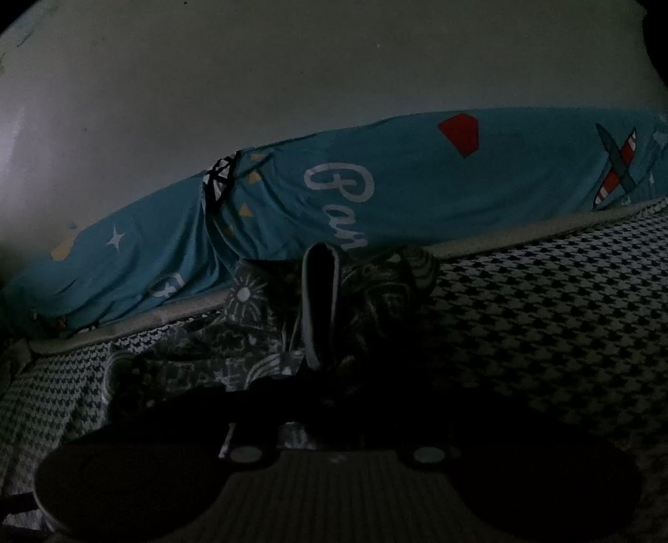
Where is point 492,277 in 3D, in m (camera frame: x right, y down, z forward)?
(0.172, -0.013, 0.321)

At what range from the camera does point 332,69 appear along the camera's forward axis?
0.364 m

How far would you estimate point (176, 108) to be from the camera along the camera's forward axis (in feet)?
1.252

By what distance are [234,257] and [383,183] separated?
0.219 m

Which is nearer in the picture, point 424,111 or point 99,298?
point 424,111

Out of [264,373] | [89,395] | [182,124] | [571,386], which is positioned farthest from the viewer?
[182,124]

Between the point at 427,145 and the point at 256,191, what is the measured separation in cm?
22.9

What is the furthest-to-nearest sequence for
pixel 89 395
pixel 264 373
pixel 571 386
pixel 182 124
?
pixel 182 124 → pixel 89 395 → pixel 264 373 → pixel 571 386

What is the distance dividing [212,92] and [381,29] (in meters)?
0.267

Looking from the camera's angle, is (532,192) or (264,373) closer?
(264,373)

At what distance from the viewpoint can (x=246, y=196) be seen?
1.263 feet

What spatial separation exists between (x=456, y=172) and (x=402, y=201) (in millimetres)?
84

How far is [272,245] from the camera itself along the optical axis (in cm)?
40.2

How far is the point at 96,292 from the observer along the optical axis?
434mm

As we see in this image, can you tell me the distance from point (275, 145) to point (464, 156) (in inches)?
10.05

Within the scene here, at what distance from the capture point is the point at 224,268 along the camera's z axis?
41.3 centimetres

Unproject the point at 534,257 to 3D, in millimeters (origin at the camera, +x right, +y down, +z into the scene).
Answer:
(242, -39, 330)

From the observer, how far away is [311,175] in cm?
37.6

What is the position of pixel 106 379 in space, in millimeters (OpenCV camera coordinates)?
(-249, 96, 256)

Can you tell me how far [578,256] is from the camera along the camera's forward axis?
1.002 feet

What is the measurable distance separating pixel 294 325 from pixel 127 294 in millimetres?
327

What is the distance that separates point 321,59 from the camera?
35.7 cm

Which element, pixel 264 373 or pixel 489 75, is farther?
pixel 489 75
